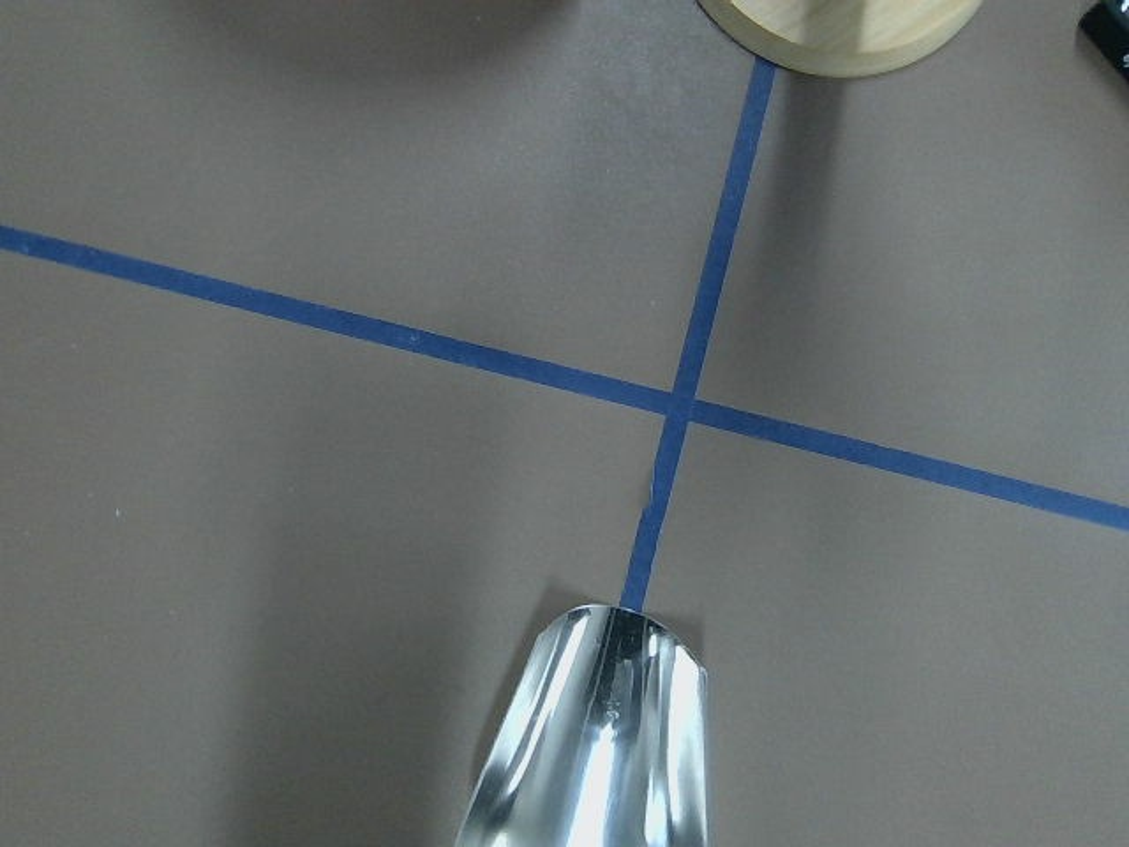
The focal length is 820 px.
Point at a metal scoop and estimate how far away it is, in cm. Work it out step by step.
Location: (597, 757)
Endpoints: (501, 726), (702, 726)
Span in the image = 702 - 501 = 201 px
True span ≈ 8.1 cm
Distance = focal length × true span / span in the image = 820 × 8.1 / 201 = 33.0 cm
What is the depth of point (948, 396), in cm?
35.3
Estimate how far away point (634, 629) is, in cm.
33.4
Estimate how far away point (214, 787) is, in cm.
33.6
